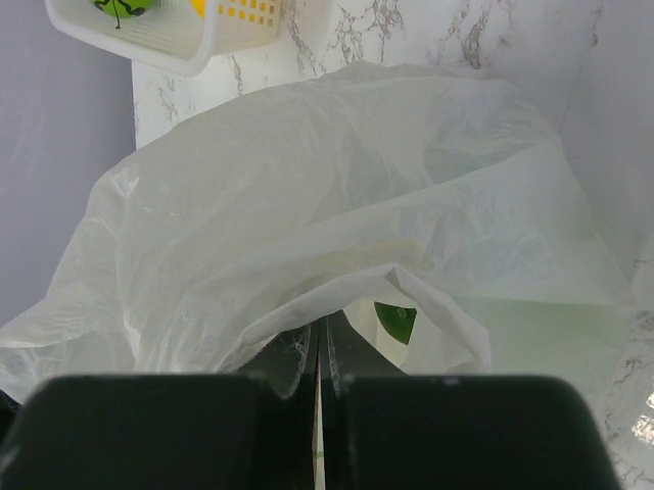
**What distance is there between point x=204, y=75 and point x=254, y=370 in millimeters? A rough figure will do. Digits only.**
480

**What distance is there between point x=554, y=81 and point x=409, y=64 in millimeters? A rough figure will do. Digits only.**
103

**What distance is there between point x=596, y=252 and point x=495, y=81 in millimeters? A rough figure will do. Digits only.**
129

